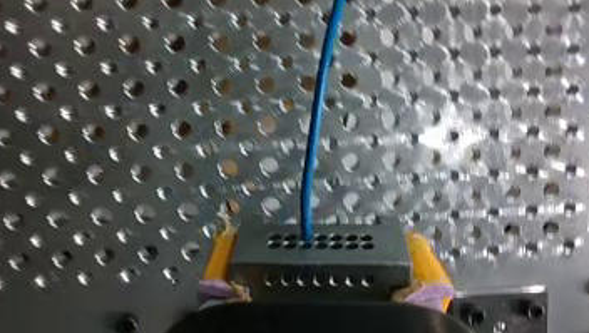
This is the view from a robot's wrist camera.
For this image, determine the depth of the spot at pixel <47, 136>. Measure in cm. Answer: 23.9
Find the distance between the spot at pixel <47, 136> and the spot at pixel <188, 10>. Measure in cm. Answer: 8.7
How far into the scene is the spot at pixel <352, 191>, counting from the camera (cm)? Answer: 24.6
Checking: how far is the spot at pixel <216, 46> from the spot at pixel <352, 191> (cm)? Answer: 9.4
